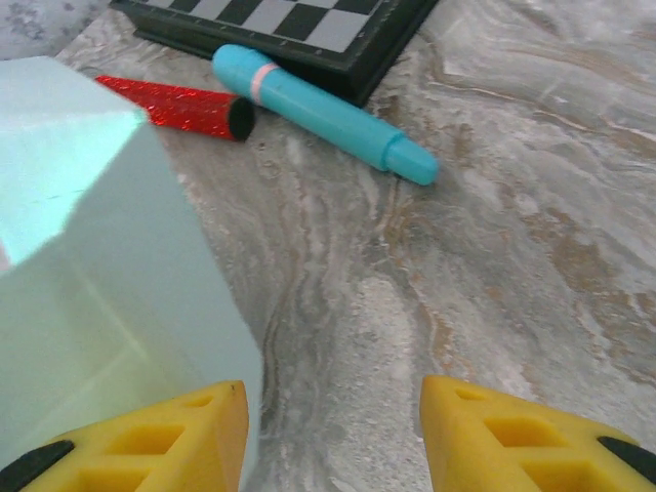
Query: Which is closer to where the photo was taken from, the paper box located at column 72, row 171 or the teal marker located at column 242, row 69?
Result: paper box
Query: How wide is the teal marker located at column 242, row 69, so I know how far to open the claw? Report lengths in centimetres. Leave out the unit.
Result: 3.1
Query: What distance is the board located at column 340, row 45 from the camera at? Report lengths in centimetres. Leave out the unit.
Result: 31.8
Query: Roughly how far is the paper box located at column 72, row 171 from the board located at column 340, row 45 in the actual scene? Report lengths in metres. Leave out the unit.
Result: 0.275
